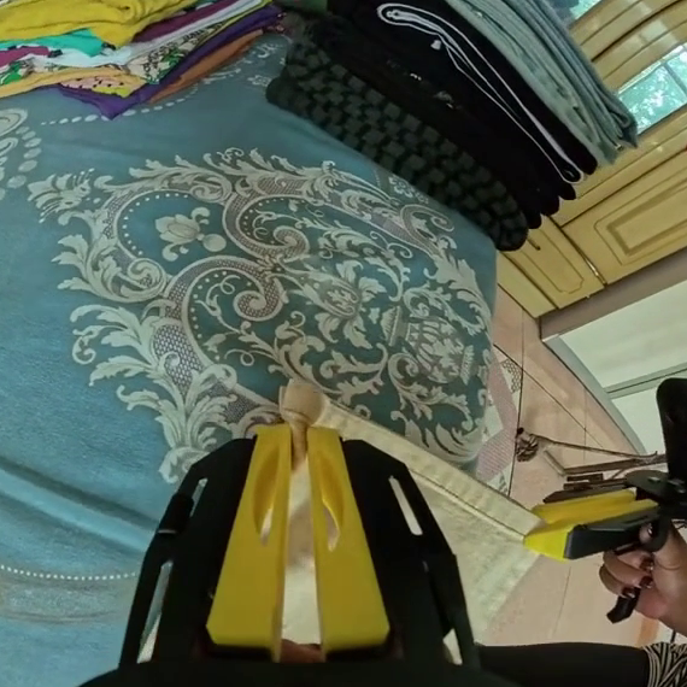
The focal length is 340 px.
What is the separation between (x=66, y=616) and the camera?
190mm

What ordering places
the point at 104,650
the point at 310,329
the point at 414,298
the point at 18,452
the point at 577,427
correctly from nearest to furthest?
the point at 104,650 → the point at 18,452 → the point at 310,329 → the point at 414,298 → the point at 577,427

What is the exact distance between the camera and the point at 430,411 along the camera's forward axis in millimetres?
491

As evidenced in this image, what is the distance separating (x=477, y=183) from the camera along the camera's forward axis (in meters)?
0.712

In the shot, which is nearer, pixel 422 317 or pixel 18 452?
pixel 18 452

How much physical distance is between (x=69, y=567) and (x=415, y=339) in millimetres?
556

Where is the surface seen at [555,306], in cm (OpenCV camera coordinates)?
(170.1, -38.9, 252.8)

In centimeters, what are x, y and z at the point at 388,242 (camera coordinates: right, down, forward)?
(8.2, -18.3, 61.4)

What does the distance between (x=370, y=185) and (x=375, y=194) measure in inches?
1.12

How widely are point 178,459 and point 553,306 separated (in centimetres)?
293.6

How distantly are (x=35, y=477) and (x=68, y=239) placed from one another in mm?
322

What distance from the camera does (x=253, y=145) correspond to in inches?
23.44

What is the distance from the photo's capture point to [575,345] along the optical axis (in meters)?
2.586

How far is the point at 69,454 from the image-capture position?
0.270 m

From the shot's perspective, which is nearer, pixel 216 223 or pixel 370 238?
pixel 216 223

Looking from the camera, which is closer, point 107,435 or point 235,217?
point 107,435

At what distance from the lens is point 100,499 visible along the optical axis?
0.873ft

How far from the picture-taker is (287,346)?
1.436 ft

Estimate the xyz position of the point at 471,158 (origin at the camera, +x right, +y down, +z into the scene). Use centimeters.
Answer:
(27.7, -41.2, 68.0)

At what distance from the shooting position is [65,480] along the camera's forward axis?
25.8 centimetres

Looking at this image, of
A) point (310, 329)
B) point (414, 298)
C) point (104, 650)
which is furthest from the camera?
point (414, 298)

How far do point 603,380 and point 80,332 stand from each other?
381.3cm

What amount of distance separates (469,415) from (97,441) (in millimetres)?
526
